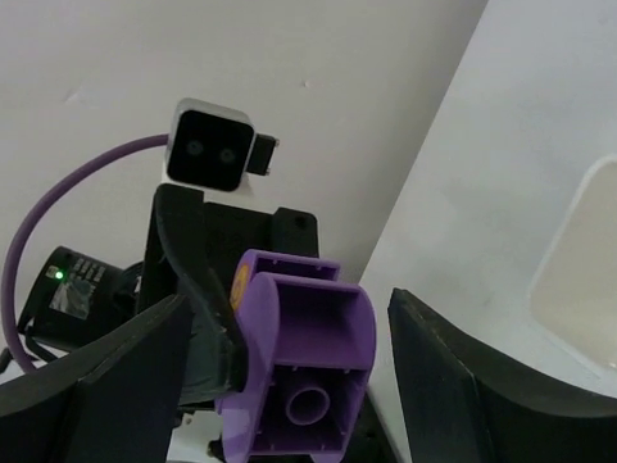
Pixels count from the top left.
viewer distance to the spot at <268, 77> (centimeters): 67.6
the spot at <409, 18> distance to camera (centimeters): 68.9
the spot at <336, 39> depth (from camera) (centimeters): 68.0
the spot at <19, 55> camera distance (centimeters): 61.0
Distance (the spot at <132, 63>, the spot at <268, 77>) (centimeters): 17.3
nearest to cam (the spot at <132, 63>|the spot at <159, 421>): spot at <159, 421>
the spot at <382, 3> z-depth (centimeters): 67.8
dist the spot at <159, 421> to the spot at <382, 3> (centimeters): 67.6
